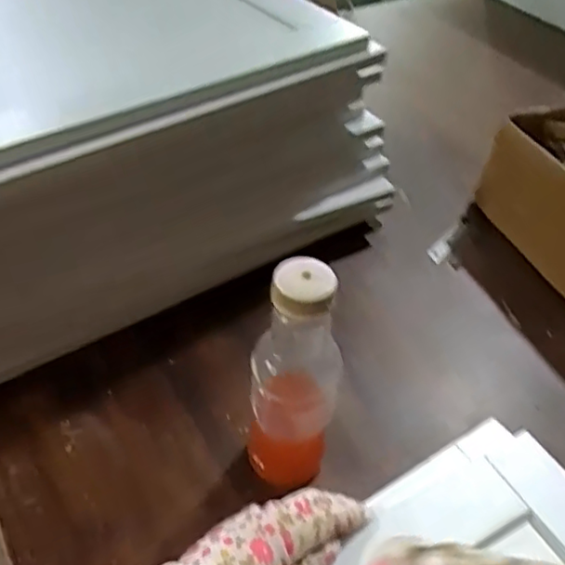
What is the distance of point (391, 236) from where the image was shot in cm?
69.9

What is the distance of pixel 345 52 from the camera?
56.1 centimetres

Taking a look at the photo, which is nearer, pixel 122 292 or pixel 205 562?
pixel 205 562

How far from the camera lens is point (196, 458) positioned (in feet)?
1.66

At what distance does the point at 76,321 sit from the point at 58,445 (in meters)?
0.12

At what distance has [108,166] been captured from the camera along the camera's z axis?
0.51 metres

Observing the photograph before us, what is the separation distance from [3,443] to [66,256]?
0.17 metres

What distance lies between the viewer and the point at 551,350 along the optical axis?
0.60 meters

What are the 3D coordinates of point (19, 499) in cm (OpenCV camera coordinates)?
(-20.1, 16.6, 47.5)

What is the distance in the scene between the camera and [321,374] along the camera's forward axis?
1.350 feet

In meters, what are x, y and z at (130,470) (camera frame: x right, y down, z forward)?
(-0.120, 0.149, 0.491)

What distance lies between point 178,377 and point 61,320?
119mm

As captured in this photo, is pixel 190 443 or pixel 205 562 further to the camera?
pixel 190 443

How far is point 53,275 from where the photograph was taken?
0.55 metres

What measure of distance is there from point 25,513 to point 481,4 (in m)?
1.20

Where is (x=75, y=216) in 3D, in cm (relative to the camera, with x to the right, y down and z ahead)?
(-17.8, -5.6, 53.8)

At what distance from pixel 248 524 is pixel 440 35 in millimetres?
1117

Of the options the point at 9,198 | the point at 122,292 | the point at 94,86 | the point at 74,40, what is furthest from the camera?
the point at 94,86

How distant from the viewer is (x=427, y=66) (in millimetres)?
1226

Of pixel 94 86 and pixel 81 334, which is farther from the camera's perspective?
pixel 94 86

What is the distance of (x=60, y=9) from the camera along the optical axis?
741 millimetres

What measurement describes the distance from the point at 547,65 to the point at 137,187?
3.542ft

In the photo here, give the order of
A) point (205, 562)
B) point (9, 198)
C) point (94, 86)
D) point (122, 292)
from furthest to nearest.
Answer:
point (94, 86), point (122, 292), point (9, 198), point (205, 562)
